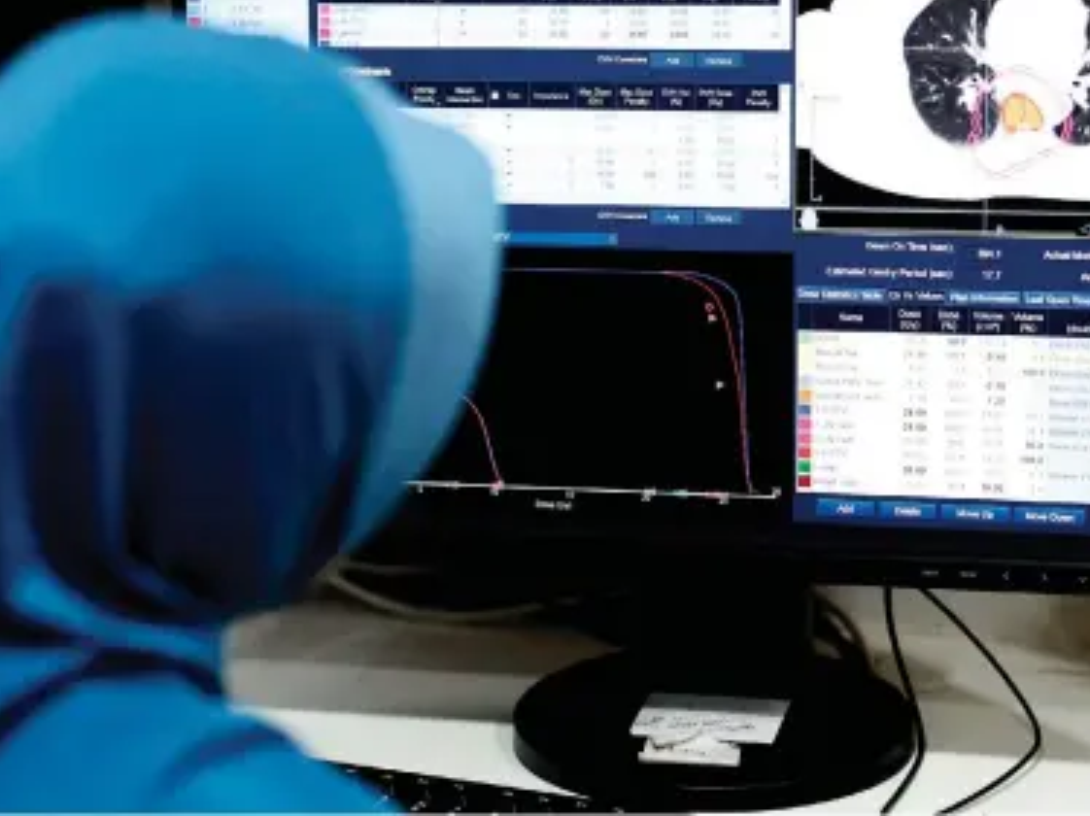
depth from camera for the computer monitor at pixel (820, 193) 1.69 meters
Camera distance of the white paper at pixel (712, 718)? 1.71 meters
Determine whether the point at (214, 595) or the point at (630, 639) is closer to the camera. the point at (214, 595)
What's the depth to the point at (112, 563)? 0.92 meters
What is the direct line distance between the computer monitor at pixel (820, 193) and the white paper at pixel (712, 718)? 0.27 meters
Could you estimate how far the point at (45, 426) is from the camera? 0.92 meters
